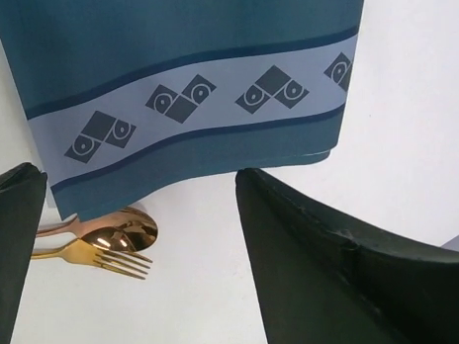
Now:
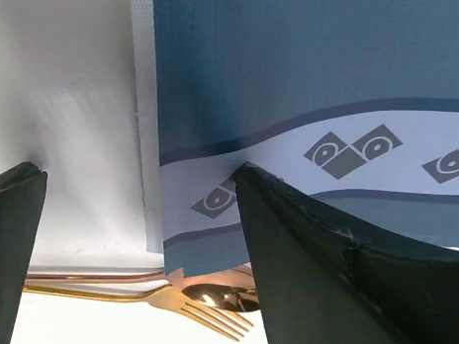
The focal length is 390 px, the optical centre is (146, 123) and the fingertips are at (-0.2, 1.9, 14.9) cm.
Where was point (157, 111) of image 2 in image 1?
[13, 76]
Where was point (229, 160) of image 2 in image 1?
[82, 111]
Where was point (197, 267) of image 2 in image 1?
[88, 212]
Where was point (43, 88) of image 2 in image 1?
out of view
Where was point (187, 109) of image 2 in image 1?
[37, 71]
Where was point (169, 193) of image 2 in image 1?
[43, 143]
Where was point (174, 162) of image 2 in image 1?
[38, 116]
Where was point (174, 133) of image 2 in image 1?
[32, 92]
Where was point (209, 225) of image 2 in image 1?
[84, 170]
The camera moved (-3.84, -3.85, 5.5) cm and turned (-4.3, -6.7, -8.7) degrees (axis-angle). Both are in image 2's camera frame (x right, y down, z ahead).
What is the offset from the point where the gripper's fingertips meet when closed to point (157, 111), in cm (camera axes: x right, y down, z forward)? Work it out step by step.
Match in image 1: (13, 76)
Lens distortion: small
With the camera's turn undone = (13, 76) rotated by (4.3, 6.7, 8.7) degrees = (71, 32)
Parallax in x = 71 - 157 = -86 px
Pixels from centre = 71 - 146 = -75 px
Depth = (focal length · move right - pixels from centre · move ahead) / parallax = (390 · (-3.84) - (-75) · 5.5) / (-86) = (-1497.6 - (-412.5)) / (-86) = -1085.1 / (-86) = 12.6 cm
Right of the camera = (x - centre x) · depth / focal length = (157 - 146) · 12.6 / 390 = 0.4 cm
Down from the camera = (y - centre y) · depth / focal length = (111 - 123) · 12.6 / 390 = -0.4 cm
From the fingertips = (right, down, depth) - fingertips = (0.4, -0.4, 12.6) - (-0.2, 1.9, 14.9) = (0.6, -2.3, -2.3) cm
Would closing now pinch that exact spot? no
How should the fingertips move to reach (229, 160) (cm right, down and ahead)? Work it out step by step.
Match in image 1: (82, 111)
Lens distortion: small
With the camera's turn undone = (82, 111) rotated by (4.3, 6.7, 8.7) degrees = (133, 76)
Parallax in x = 133 - 229 = -96 px
Pixels from centre = 133 - 146 = -13 px
Depth = (focal length · move right - pixels from centre · move ahead) / parallax = (390 · (-3.84) - (-13) · 5.5) / (-96) = (-1497.6 - (-71.5)) / (-96) = -1426.1 / (-96) = 14.9 cm
Right of the camera = (x - centre x) · depth / focal length = (229 - 146) · 14.9 / 390 = 3.2 cm
Down from the camera = (y - centre y) · depth / focal length = (160 - 123) · 14.9 / 390 = 1.4 cm
From the fingertips = (right, down, depth) - fingertips = (3.2, 1.4, 14.9) - (-0.2, 1.9, 14.9) = (3.4, -0.5, 0.0) cm
Would closing now pinch that exact spot? maybe
